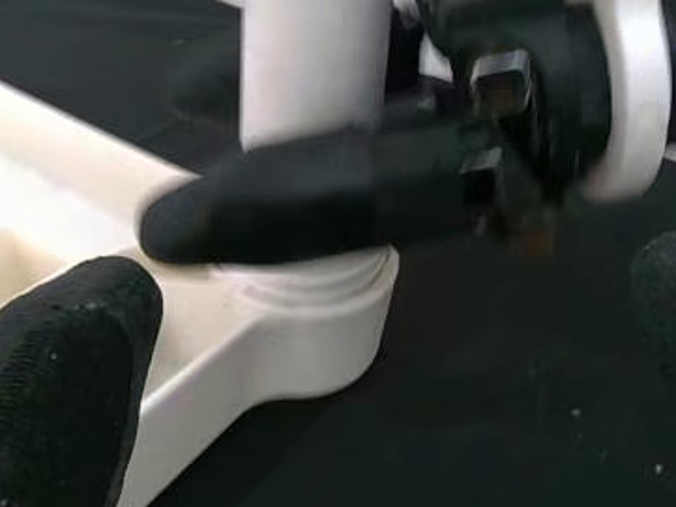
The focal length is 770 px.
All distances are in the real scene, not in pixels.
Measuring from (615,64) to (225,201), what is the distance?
8.8cm

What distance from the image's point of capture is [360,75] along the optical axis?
0.185 meters

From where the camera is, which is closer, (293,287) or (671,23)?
(671,23)

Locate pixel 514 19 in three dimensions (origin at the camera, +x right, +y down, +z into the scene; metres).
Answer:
(0.039, -0.053, 0.167)

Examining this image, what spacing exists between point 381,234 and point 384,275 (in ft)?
0.258

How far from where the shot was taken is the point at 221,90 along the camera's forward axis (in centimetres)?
22.3

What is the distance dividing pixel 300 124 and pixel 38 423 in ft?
0.430

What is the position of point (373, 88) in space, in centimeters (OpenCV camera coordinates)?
(0.9, -4.1, 18.9)

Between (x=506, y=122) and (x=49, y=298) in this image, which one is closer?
(x=49, y=298)

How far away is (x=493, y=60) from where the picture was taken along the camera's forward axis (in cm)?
16.3

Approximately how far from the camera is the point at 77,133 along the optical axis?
298 mm

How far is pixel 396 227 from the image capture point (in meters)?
0.164

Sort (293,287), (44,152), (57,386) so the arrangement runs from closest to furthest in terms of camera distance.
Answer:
(57,386)
(293,287)
(44,152)

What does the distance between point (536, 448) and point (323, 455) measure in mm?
68

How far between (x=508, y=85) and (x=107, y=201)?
0.637 feet

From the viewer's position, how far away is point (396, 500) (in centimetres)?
22.7

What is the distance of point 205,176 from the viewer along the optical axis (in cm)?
16.6

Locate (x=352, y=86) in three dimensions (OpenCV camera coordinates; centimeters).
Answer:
(0.4, -4.1, 18.6)

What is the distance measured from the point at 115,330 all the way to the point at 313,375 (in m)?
0.166

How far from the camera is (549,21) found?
0.165 metres

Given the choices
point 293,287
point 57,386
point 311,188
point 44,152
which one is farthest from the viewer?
point 44,152

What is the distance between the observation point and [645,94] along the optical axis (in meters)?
0.159

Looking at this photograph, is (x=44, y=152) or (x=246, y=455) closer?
(x=246, y=455)
